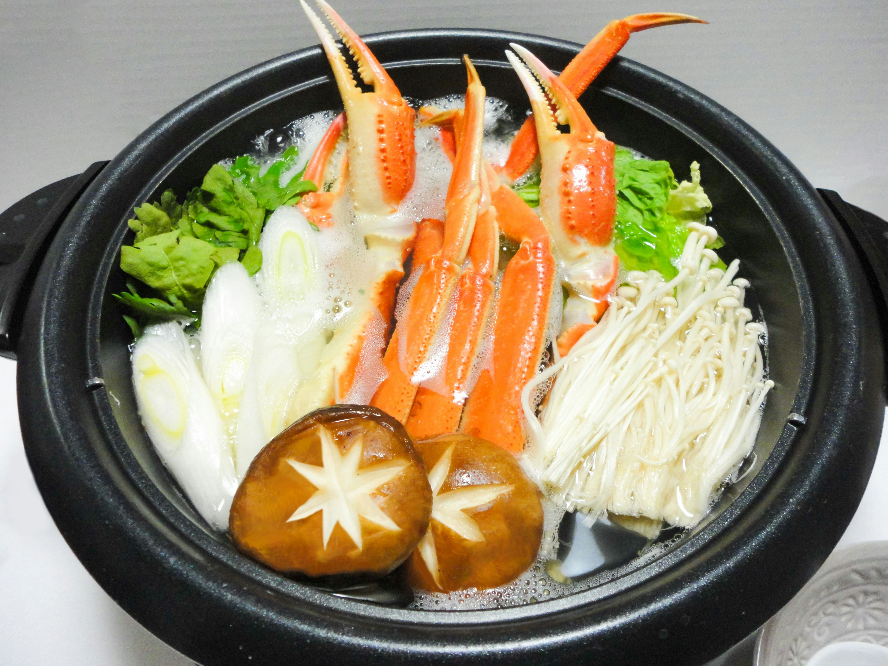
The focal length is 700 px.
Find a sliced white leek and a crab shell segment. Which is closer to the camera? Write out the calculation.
Sliced white leek: pixel (184, 420), depth ≈ 25.0 cm
Crab shell segment: pixel (438, 264), depth ≈ 27.6 cm
Compare the depths: 25.0 < 27.6
Closer: sliced white leek
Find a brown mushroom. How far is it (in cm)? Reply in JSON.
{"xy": [334, 495], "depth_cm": 19.9}
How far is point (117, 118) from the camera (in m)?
0.37
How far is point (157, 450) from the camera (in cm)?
25.0
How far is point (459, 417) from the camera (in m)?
0.27
